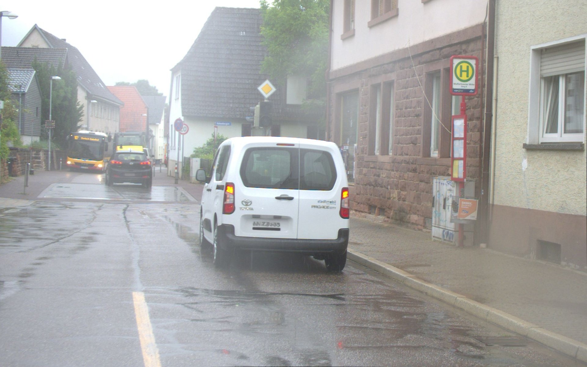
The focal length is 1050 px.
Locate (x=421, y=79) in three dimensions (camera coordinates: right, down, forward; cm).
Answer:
(261, -201, 2113)

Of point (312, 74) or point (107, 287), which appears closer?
point (107, 287)

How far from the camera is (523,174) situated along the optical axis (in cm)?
1567

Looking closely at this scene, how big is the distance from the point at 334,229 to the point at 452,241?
182 inches

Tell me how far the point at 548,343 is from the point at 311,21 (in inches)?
1596

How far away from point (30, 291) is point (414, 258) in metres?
6.46

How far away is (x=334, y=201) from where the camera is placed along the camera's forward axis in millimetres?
13651

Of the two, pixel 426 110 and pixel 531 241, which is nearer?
pixel 531 241

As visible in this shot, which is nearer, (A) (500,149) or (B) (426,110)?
(A) (500,149)

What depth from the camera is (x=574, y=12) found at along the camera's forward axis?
14.0 meters

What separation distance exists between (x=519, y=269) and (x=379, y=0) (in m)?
11.9

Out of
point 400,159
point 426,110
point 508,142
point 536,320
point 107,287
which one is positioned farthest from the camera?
point 400,159

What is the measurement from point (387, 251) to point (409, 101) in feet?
20.0

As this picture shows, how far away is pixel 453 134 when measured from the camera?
19194mm

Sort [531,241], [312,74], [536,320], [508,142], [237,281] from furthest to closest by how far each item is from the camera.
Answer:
[312,74] → [508,142] → [531,241] → [237,281] → [536,320]

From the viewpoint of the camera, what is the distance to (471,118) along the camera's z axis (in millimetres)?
16730

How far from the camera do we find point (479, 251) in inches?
644

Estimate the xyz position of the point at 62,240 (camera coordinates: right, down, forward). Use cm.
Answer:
(-380, 100, 1740)

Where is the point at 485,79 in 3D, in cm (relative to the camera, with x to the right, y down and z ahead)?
(312, -160, 1685)

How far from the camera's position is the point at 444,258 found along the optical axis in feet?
51.3

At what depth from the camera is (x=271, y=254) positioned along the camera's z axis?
44.1 ft

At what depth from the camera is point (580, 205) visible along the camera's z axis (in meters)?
13.7

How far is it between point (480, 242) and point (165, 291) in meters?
7.11
